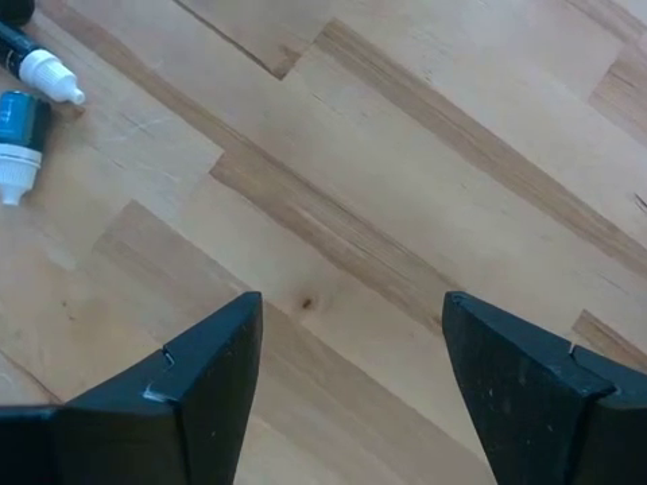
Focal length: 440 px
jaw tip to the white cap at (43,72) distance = 0.179 m
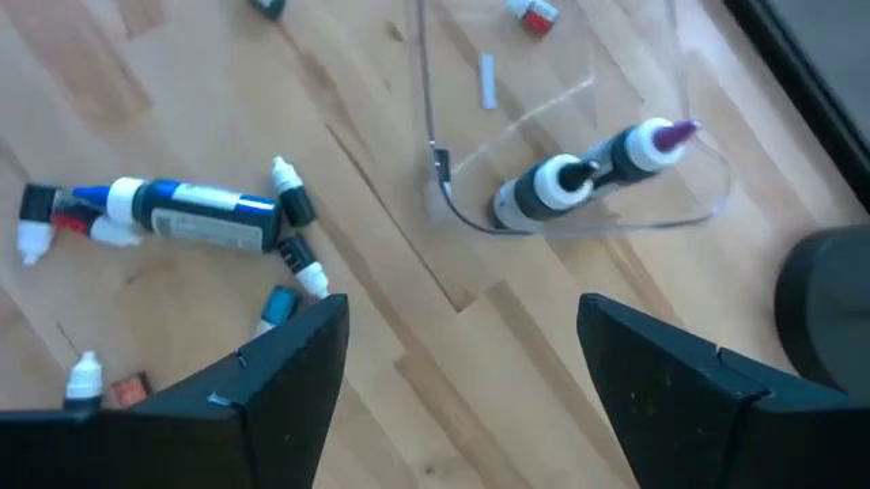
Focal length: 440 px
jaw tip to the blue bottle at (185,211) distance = 0.222 m
